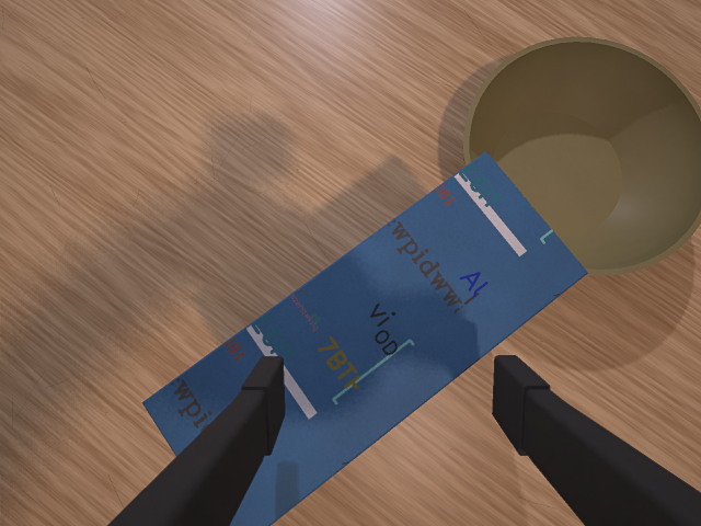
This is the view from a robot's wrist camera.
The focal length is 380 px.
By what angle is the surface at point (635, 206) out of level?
45°
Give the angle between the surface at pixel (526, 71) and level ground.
57°
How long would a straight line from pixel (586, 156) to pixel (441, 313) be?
22.9 cm
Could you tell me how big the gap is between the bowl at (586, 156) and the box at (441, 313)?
2.2 cm
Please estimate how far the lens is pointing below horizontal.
81°
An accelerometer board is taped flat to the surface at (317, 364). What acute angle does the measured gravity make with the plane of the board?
90°
